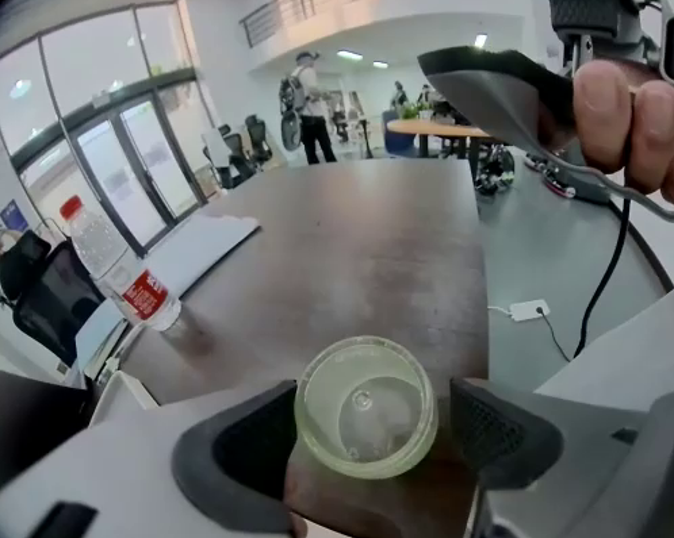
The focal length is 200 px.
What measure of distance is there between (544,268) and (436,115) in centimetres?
133.8

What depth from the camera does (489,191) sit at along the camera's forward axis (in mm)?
1801

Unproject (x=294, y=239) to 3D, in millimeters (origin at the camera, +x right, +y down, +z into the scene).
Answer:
(-73, -49, 352)

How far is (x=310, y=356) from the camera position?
19.1cm

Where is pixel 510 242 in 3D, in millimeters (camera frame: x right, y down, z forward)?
(1368, -236, 1273)

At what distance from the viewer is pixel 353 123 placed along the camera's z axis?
3689 millimetres

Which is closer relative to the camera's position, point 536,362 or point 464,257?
point 464,257

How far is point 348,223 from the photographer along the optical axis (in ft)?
1.13

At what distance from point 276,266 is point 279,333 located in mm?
118

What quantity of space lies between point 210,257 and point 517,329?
52.91 inches

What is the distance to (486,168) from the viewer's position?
5.992ft

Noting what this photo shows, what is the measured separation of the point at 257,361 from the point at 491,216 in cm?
210.4

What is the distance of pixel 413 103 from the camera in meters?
1.33

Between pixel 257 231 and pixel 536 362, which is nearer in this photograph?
pixel 257 231

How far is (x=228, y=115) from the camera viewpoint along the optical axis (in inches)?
134.46

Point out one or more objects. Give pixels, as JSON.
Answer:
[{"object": "thin see-through cup", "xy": [363, 407]}]

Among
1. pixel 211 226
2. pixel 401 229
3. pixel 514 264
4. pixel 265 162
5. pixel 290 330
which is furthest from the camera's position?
pixel 265 162

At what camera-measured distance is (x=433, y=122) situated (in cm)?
112.4
